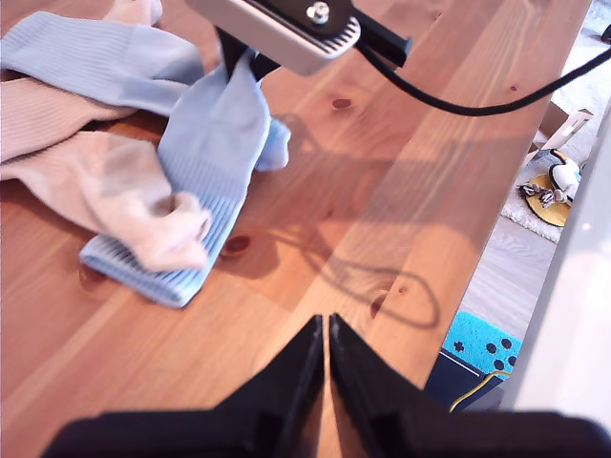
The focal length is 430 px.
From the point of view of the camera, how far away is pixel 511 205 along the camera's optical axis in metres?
1.268

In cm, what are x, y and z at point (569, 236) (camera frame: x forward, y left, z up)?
(31.0, -18.4, -0.1)

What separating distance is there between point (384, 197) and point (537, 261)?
105.5 centimetres

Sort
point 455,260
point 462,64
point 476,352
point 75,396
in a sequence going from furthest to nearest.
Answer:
point 476,352
point 462,64
point 455,260
point 75,396

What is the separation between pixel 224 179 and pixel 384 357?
0.143 meters

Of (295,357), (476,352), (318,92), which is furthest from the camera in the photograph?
(476,352)

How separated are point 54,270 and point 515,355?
1.046 m

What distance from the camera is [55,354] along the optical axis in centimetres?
23.1

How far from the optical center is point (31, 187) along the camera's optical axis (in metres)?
0.265

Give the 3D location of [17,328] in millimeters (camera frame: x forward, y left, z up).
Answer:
(236, 160, -51)

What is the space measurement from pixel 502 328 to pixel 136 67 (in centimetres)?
103.9

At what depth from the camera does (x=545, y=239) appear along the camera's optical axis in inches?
48.80

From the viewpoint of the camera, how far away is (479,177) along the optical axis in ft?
1.099

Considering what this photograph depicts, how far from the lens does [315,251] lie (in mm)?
284

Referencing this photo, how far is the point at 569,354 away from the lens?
0.252 meters

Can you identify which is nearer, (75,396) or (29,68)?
(75,396)

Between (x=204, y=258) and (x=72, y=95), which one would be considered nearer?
(x=204, y=258)

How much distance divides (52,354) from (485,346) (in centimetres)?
100.2

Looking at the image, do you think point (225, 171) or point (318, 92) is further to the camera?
point (318, 92)

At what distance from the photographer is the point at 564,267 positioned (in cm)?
29.0

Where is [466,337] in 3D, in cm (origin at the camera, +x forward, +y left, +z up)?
(104.9, -37.3, -24.9)

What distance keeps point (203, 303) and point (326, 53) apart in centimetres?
15.4

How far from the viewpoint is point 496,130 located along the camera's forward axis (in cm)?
36.5
